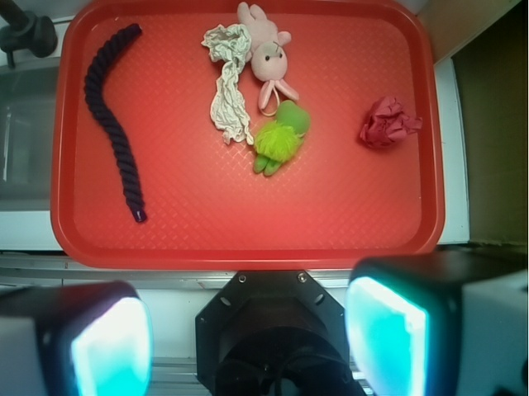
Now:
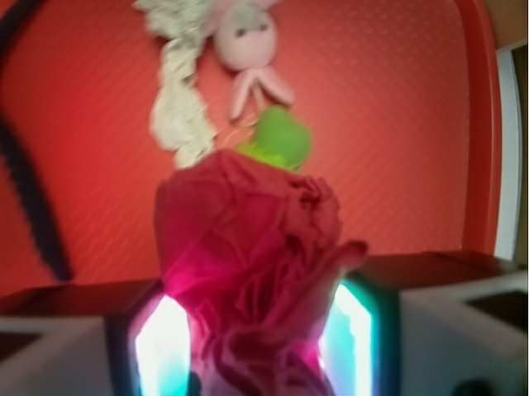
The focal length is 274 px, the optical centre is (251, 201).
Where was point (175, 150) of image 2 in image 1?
[224, 129]
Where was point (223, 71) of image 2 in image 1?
[254, 82]
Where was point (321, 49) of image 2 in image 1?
[314, 70]
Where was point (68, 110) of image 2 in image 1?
[155, 104]
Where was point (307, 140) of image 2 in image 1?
[307, 118]
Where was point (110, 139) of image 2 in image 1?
[181, 122]
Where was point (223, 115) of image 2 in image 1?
[253, 108]
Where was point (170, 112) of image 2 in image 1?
[223, 104]
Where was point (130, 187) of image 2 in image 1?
[193, 153]
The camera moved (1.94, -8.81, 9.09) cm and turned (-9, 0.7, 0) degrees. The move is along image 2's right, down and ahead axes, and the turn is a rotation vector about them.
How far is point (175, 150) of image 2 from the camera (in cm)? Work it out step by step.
In image 1: (224, 129)
Lens distortion: small
Without the rotation = (224, 129) rotated by (9, -0.7, 0) degrees = (219, 80)
Shift in y = 80 − 150 = -70 px
Pixels from centre = 80 − 201 = -121 px
Depth = (focal length × move down − pixels from centre × move ahead) ÷ shift = (274 × (-8.81) − (-121) × 9.09) ÷ (-70) = (-2413.94 − (-1099.89)) ÷ (-70) = -1314.05 ÷ (-70) = 18.8 cm
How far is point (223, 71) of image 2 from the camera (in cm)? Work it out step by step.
In image 1: (254, 82)
Lens distortion: small
Without the rotation = (254, 82) rotated by (9, -0.7, 0) degrees = (251, 27)
Shift in y = 27 − 71 = -44 px
Pixels from centre = 27 − 201 = -174 px
Depth = (focal length × move down − pixels from centre × move ahead) ÷ shift = (274 × (-8.81) − (-174) × 9.09) ÷ (-44) = (-2413.94 − (-1581.66)) ÷ (-44) = -832.28 ÷ (-44) = 18.9 cm
